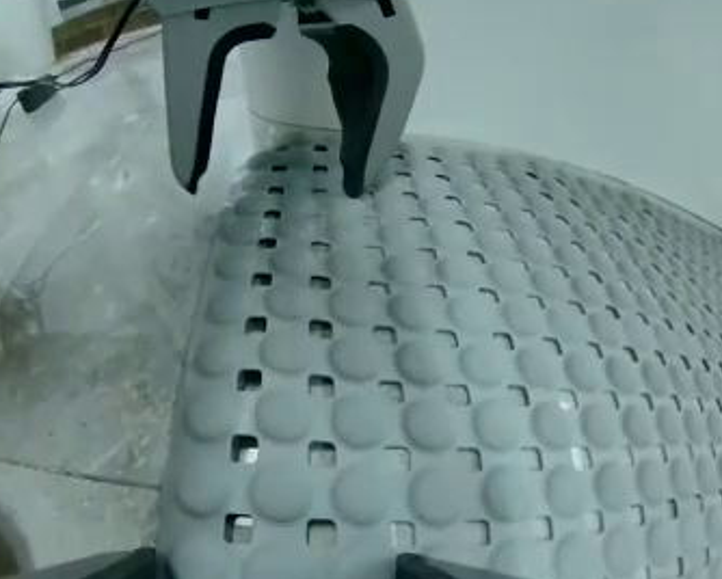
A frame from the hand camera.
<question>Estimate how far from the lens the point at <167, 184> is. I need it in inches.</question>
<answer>8.8</answer>
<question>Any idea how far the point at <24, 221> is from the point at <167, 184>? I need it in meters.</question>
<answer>0.137</answer>
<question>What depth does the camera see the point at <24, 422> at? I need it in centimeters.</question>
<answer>9.2</answer>
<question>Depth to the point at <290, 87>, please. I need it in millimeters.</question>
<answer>280</answer>
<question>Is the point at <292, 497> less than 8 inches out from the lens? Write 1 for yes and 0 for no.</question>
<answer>1</answer>
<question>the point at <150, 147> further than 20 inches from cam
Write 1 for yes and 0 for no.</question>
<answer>0</answer>
